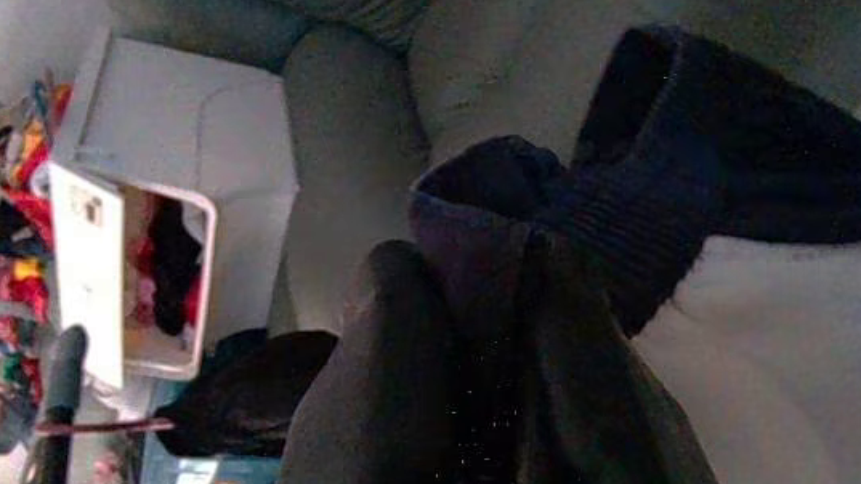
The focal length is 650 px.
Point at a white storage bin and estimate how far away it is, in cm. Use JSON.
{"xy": [183, 125], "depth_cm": 82.1}
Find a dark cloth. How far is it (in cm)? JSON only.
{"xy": [236, 409], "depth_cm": 43.6}
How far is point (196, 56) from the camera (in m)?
0.944
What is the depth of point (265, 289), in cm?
89.3
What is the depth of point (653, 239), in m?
0.110
